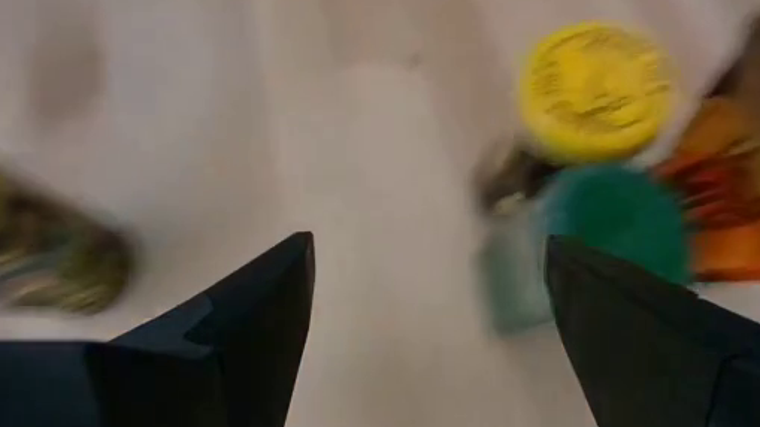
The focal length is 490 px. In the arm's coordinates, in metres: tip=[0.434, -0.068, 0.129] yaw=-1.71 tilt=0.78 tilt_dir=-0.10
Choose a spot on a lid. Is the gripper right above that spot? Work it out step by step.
Lid: pixel (595, 94)
Going straight down, the gripper lands at: (407, 330)
Offset right in the image ≈ 0.058 m
Offset up in the image ≈ 0.056 m
Image right, in the arm's axes = (cos(yaw), sin(yaw)) = (cos(-1.71), sin(-1.71)) = (-0.139, -0.990)
Image up, in the arm's axes = (-sin(yaw), cos(yaw)) = (0.990, -0.139)
Move = offset right × image right + offset up × image up = 0.058 × (-0.139, -0.990) + 0.056 × (0.990, -0.139) = (0.047, -0.065) m
Goal = tip + move = (0.434, -0.068) + (0.047, -0.065) = (0.481, -0.133) m
Length of the move = √(0.047² + (-0.065)²) = 0.080 m
Lined up (within 0.02 m)? 0.080 ≥ 0.02, so no
